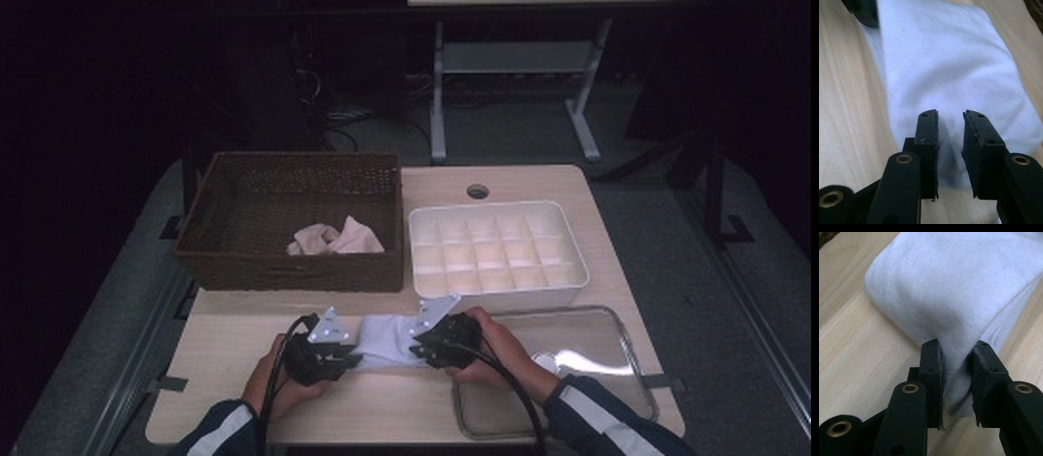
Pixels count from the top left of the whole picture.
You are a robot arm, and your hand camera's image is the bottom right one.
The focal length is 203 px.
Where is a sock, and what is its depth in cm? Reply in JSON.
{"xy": [948, 288], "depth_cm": 9.3}
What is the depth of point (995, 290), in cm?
8.4
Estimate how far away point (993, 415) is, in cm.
7.6
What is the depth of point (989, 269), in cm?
9.1
